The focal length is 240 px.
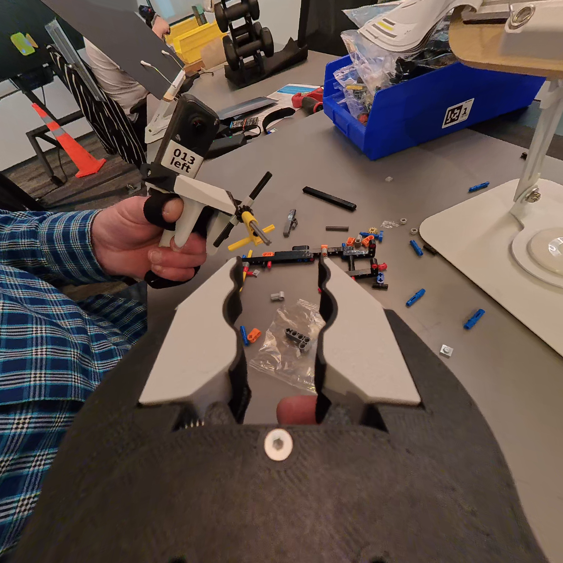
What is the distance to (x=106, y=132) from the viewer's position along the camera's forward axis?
5.312 ft

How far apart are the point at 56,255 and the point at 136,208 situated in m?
0.12

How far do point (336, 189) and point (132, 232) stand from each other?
0.30 m

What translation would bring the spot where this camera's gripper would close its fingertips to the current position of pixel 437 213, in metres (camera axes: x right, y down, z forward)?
(0.199, -0.073, 0.150)

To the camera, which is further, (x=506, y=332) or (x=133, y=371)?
(x=506, y=332)

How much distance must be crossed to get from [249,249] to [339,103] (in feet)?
1.24

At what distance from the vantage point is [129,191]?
7.558 ft

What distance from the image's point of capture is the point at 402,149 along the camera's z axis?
0.40 metres

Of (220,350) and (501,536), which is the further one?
(220,350)

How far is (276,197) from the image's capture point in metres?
0.41

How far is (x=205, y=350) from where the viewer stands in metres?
0.07

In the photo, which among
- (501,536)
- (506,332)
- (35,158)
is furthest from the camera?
(35,158)

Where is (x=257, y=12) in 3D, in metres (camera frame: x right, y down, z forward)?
(-0.086, -0.956, 0.839)

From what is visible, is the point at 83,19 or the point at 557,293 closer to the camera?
the point at 557,293

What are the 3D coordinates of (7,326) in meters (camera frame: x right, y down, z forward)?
(-0.184, 0.030, 0.159)

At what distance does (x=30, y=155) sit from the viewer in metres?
3.73

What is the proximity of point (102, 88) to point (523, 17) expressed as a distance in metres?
2.33

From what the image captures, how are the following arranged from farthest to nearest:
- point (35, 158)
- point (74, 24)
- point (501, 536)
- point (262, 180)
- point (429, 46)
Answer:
point (35, 158), point (74, 24), point (429, 46), point (262, 180), point (501, 536)

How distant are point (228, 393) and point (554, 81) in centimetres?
28.0

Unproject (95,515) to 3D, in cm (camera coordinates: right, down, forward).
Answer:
(-3.2, 4.0, 4.0)

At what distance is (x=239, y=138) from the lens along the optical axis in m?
0.59

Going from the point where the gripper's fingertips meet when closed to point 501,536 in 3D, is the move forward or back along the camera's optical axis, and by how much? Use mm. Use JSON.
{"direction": "back", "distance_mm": 111}

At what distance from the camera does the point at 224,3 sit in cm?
83.8

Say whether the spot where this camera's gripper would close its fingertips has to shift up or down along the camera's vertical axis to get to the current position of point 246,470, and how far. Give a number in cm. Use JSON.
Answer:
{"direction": "down", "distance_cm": 5.1}

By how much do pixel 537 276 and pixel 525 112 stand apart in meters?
0.34

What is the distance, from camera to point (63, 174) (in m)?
3.03

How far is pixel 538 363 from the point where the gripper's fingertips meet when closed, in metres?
0.22
